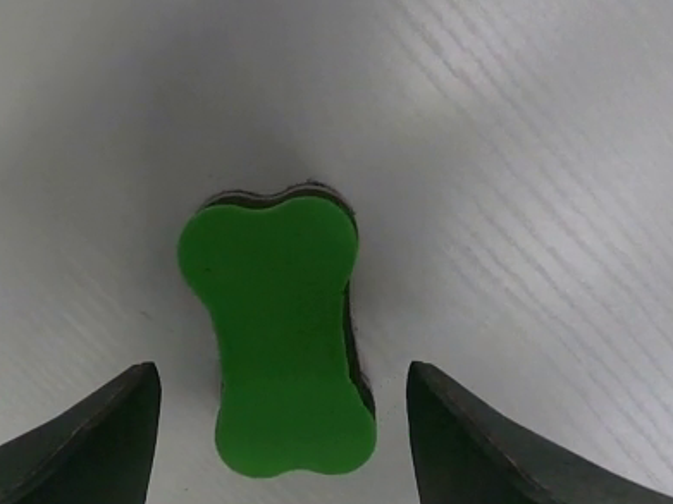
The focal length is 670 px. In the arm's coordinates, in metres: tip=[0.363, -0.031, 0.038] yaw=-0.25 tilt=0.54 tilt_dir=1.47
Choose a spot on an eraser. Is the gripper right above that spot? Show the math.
Eraser: pixel (279, 332)
Where the gripper would land: (284, 362)
Gap right in the image: about -0.001 m
Gap up in the image: about 0.008 m
Image right, in the arm's axes = (cos(yaw), sin(yaw)) = (cos(-0.25), sin(-0.25)) = (0.969, -0.247)
Image up, in the arm's axes = (-sin(yaw), cos(yaw)) = (0.247, 0.969)
Move = gap right * image right + gap up * image up = -0.001 * (0.969, -0.247) + 0.008 * (0.247, 0.969) = (0.001, 0.008) m
New position = tip + move = (0.363, -0.031) + (0.001, 0.008) = (0.364, -0.023) m
Length of the move = sqrt(0.001^2 + 0.008^2) = 0.008 m
Lined up (within 0.02 m)? 0.008 < 0.02, so yes
